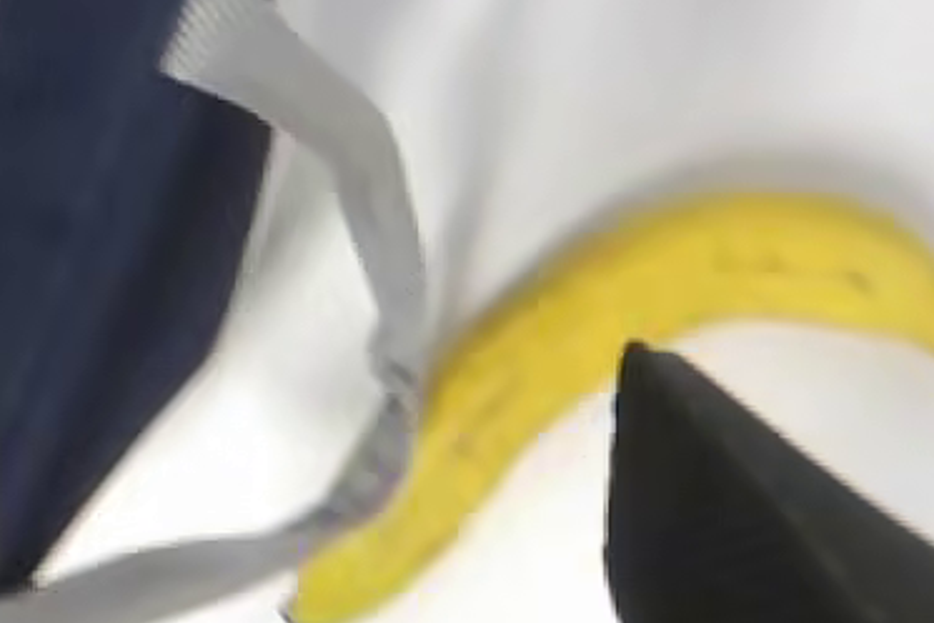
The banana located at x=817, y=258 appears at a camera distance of 0.301 m.
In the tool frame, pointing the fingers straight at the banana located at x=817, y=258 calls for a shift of 0.131 m to the right and 0.067 m down.
